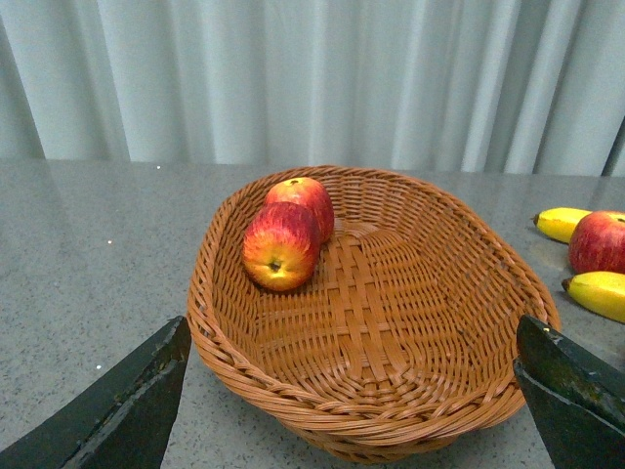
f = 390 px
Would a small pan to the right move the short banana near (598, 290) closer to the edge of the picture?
no
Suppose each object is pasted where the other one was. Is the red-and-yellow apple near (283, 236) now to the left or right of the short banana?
right
